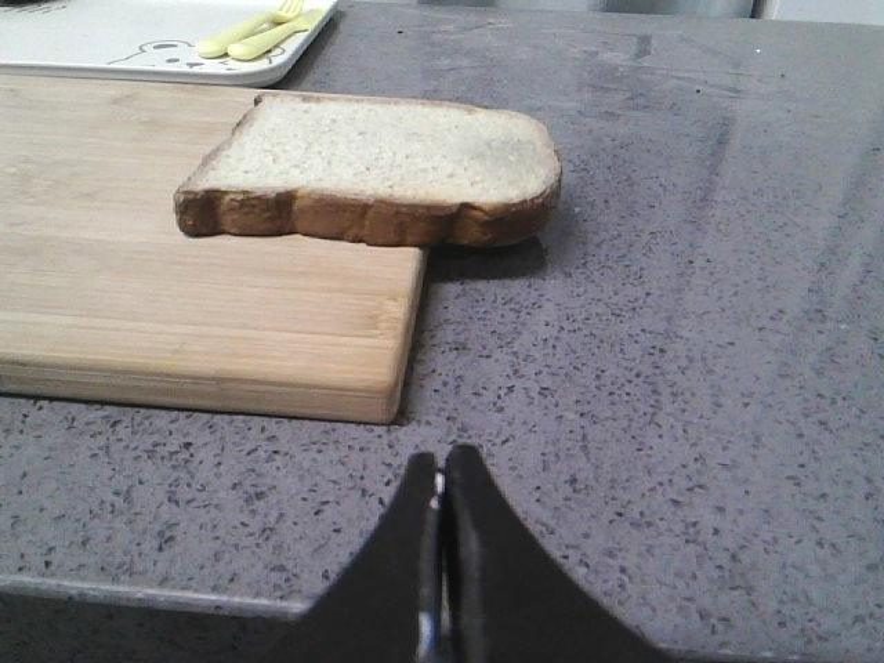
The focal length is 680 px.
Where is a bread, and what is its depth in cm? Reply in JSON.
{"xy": [381, 174], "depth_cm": 25.8}
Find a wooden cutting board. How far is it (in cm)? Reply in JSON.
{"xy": [178, 276], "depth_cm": 22.6}
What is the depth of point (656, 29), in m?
0.608
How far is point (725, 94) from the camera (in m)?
0.458
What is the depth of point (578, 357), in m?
0.224
